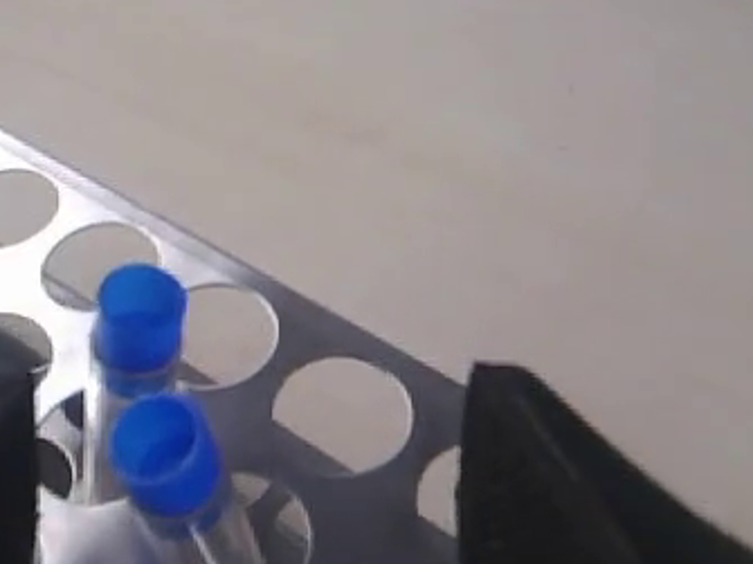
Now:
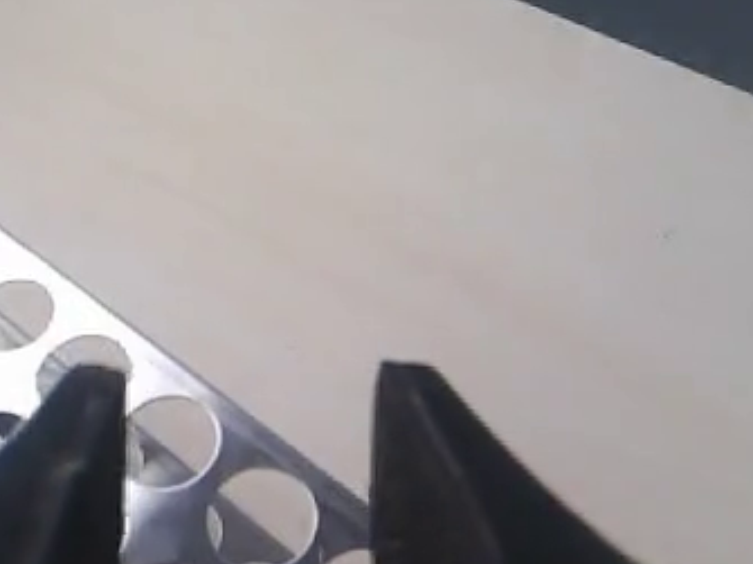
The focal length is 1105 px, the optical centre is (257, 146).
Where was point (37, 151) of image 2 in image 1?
out of view
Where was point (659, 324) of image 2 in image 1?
[562, 163]
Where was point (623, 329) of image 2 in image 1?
[525, 169]
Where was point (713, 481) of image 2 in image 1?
[618, 298]
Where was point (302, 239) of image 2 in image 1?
[194, 108]
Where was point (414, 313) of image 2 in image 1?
[311, 167]
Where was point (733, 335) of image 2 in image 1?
[637, 169]
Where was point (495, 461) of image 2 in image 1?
on the gripper
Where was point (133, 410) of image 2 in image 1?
out of view
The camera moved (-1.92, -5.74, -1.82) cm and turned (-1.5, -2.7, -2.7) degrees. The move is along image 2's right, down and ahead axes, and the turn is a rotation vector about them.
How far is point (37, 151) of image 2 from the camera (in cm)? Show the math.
Same point in image 1: out of view, so can't triangulate
Depth by eye: about 44.1 cm
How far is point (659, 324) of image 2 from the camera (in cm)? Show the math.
Same point in image 1: (562, 163)
Lens distortion: small
Without the rotation = (562, 163) rotated by (1.5, 2.7, 2.7) degrees = (618, 150)
Disparity in y = 150 - 324 = -174 px
Pixels from centre = 150 - 146 = 4 px
Depth = (focal length * move down - pixels from centre * move ahead) / disparity = (1105 * (-5.74) - 4 * (-1.82)) / (-174) = (-6342.7 - (-7.28)) / (-174) = -6335.42 / (-174) = 36.4 cm
